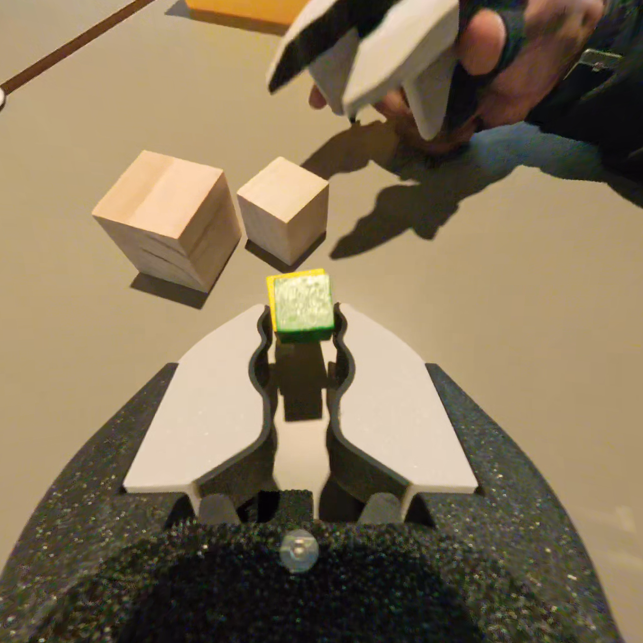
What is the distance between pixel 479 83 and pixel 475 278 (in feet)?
0.34

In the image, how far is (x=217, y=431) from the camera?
71mm

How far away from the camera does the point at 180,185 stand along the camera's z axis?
0.551ft

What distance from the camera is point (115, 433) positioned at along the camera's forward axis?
69mm

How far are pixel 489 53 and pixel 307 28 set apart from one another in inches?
3.48

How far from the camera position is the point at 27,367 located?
0.17m

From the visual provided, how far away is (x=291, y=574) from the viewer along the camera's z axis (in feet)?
0.15

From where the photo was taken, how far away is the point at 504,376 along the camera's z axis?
17.8 centimetres

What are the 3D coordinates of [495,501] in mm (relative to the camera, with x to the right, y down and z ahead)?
(33, 35, 62)

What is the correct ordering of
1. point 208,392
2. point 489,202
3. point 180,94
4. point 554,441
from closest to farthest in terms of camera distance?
point 208,392, point 554,441, point 489,202, point 180,94

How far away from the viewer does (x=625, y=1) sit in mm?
207

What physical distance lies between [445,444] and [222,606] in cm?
5.4

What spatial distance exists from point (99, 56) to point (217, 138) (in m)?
0.18

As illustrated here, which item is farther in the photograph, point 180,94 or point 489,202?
point 180,94

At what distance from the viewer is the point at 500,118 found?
0.23 meters

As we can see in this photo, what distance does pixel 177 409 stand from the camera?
0.08 metres

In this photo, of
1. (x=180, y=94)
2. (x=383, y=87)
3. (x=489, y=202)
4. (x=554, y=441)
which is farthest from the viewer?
(x=180, y=94)

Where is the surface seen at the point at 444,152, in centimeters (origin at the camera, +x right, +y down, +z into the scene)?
(9.3, -12.8, 25.8)

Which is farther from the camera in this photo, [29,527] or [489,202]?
[489,202]

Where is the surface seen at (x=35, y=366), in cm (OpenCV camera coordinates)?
(-16.3, 2.6, 16.9)

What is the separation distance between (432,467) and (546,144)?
30.4cm

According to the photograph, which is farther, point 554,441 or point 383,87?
point 554,441

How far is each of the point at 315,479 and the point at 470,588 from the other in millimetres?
113
